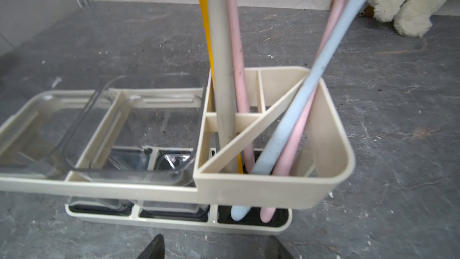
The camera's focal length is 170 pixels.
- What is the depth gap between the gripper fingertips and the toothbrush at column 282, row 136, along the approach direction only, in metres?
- Still 0.025 m.
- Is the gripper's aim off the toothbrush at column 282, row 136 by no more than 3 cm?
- no
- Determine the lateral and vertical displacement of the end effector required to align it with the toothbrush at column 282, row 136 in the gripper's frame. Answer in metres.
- Shift 0.036 m right and 0.050 m up.
